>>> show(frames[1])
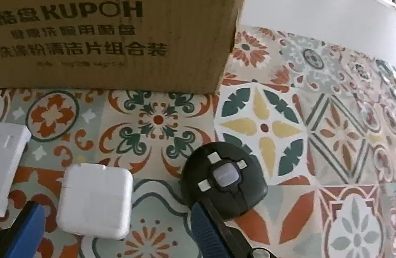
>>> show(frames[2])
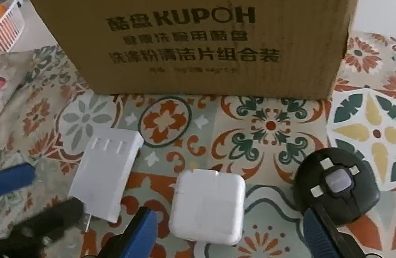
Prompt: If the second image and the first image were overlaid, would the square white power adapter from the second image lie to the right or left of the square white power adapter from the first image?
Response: right

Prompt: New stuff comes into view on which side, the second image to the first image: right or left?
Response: right

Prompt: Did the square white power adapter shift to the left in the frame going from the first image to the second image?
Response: no

